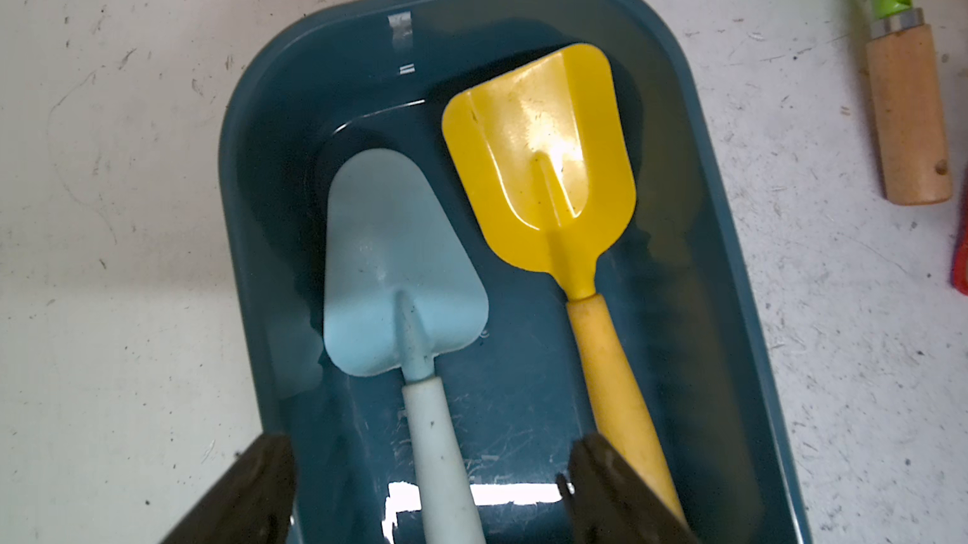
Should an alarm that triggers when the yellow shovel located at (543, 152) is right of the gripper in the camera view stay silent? No
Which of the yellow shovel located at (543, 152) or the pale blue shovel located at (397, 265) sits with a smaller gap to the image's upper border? The yellow shovel
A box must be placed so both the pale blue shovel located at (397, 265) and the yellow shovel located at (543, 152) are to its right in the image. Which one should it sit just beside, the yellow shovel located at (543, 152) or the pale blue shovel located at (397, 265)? The pale blue shovel
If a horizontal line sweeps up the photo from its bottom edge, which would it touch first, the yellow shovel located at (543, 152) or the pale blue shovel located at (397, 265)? The pale blue shovel
